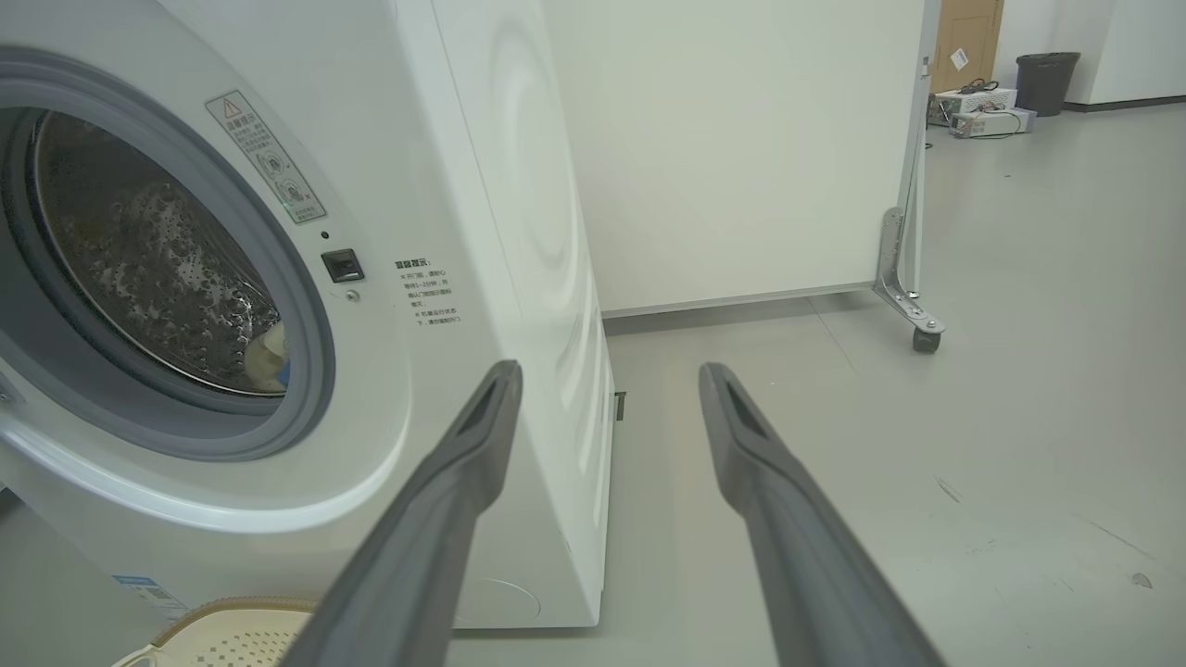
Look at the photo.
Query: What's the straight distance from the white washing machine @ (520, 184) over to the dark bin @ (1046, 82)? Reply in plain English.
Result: The estimated distance from the dark bin @ (1046, 82) to the white washing machine @ (520, 184) is 330.6 cm.
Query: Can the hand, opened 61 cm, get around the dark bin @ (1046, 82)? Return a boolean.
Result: true
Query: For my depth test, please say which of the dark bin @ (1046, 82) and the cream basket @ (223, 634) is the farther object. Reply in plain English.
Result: Of the dark bin @ (1046, 82) and the cream basket @ (223, 634), the one farther from the camera is the dark bin.
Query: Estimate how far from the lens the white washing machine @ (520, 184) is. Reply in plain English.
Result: Relative to the camera, the white washing machine @ (520, 184) sits at a depth of 38.4 cm.
